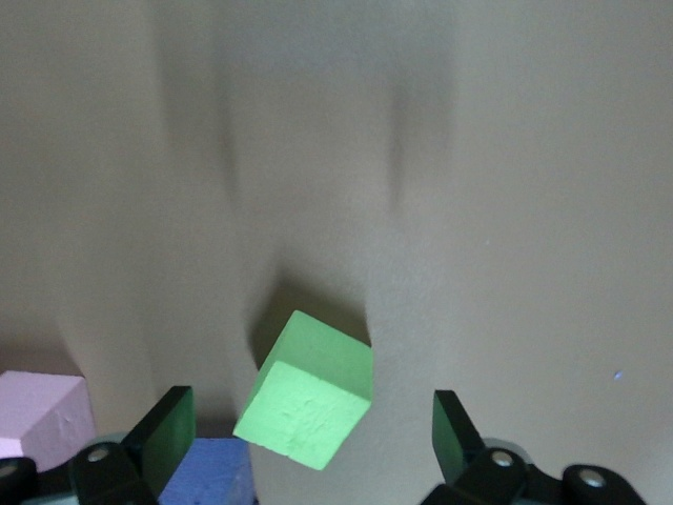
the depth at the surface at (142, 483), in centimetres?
That's 8.8 cm.
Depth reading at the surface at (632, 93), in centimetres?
Close to 21.9 cm.
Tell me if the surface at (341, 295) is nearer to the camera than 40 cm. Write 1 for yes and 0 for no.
1
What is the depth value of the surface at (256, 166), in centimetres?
The depth is 24.3 cm.
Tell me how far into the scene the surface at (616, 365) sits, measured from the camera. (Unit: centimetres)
I'd estimate 27.5 cm.
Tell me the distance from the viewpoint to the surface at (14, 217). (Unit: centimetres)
I'd estimate 26.1 cm.
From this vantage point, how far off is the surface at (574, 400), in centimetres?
Roughly 28.7 cm.
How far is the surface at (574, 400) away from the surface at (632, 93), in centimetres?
About 20.2 cm apart.
